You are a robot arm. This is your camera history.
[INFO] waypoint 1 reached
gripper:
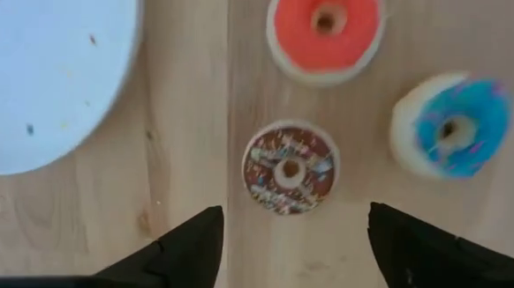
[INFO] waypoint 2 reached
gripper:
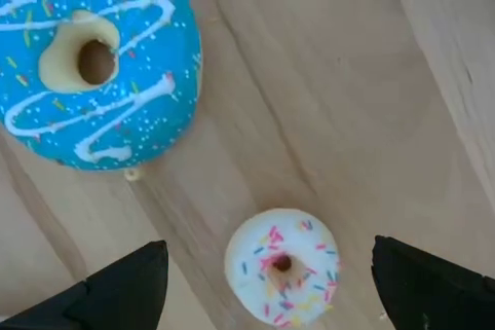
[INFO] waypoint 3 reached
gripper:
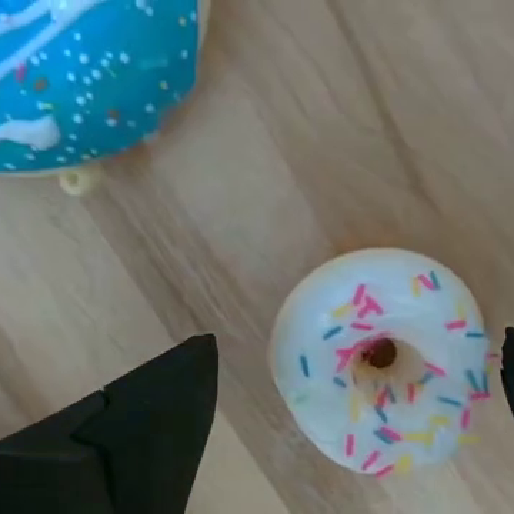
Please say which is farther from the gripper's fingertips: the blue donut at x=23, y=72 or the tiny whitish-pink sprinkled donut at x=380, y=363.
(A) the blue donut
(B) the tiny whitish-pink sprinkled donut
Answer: A
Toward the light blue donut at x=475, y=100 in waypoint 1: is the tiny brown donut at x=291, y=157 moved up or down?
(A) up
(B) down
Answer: A
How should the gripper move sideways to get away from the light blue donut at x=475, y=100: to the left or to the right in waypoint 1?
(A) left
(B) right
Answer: A
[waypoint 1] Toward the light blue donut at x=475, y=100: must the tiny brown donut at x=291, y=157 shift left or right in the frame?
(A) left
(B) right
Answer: B
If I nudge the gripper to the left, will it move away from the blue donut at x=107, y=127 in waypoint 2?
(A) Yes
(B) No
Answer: B
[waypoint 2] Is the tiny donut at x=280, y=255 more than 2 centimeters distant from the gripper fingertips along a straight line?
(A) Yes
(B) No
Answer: A
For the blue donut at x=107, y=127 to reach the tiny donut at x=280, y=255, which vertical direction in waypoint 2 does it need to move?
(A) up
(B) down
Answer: B
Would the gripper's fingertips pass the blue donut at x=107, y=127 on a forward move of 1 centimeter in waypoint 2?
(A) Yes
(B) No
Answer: B
